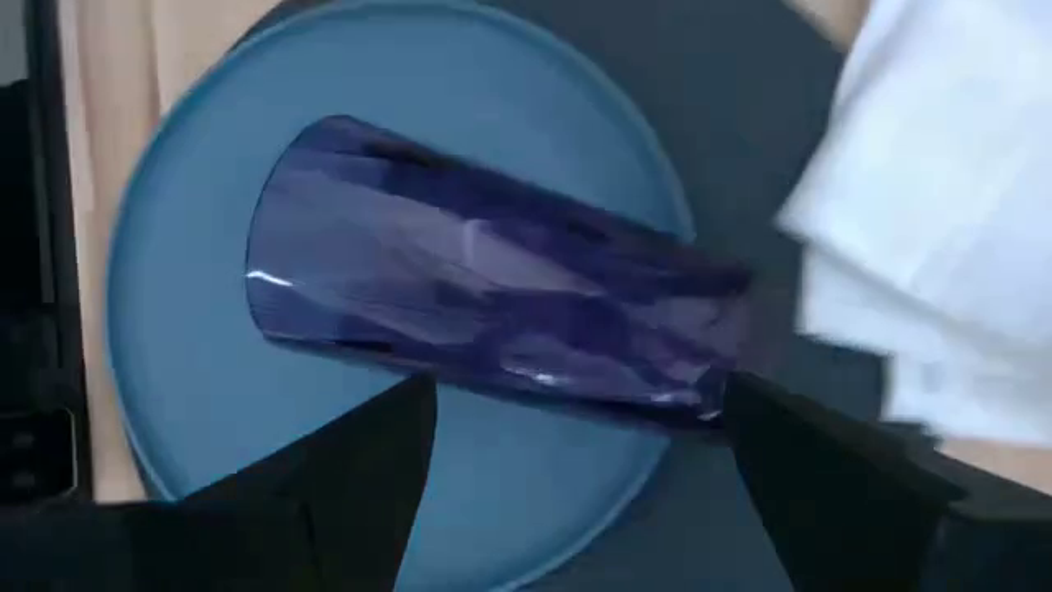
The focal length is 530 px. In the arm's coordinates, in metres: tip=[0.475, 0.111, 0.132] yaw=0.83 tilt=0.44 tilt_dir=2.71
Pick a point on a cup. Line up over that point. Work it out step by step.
Cup: at (492, 288)
Spot straight below the gripper: (587, 367)
Error right in the image ≈ -0.031 m
Error up in the image ≈ 0.026 m
Image right, in the arm's axes = (cos(yaw), sin(yaw)) = (cos(0.83), sin(0.83)) = (0.675, 0.738)
Image up, in the arm's axes = (-sin(yaw), cos(yaw)) = (-0.738, 0.675)
Move = error right * image right + error up * image up = -0.031 * (0.675, 0.738) + 0.026 * (-0.738, 0.675) = (-0.040, -0.005) m
Target = tip + move = (0.475, 0.111) + (-0.040, -0.005) = (0.435, 0.106) m
Length of the move = sqrt((-0.040)^2 + (-0.005)^2) = 0.040 m
Lined up to begin with (within 0.02 m)? 0.040 >= 0.02, so no
